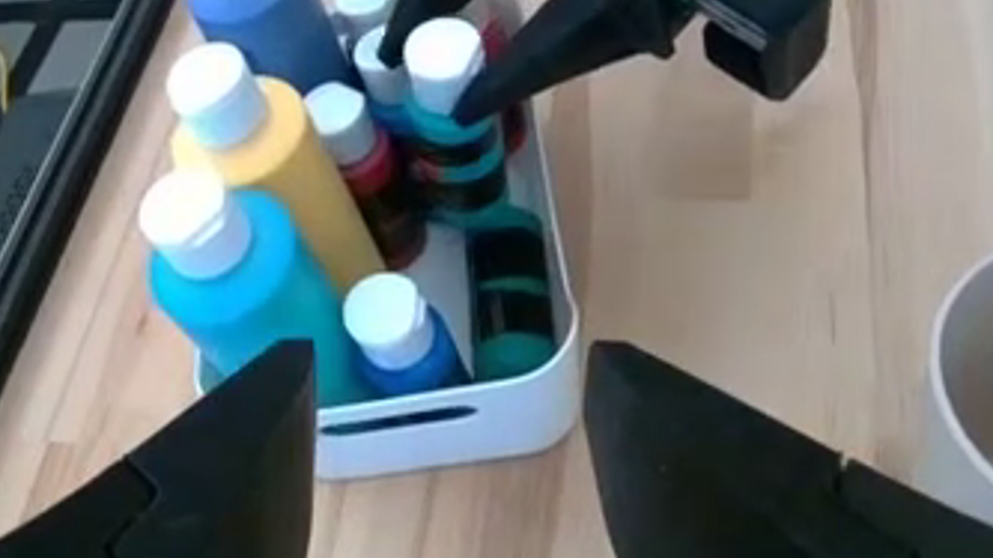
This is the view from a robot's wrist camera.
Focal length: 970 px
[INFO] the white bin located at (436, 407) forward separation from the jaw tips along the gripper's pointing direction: 18.9 centimetres
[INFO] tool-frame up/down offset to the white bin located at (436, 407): 11.4 centimetres down
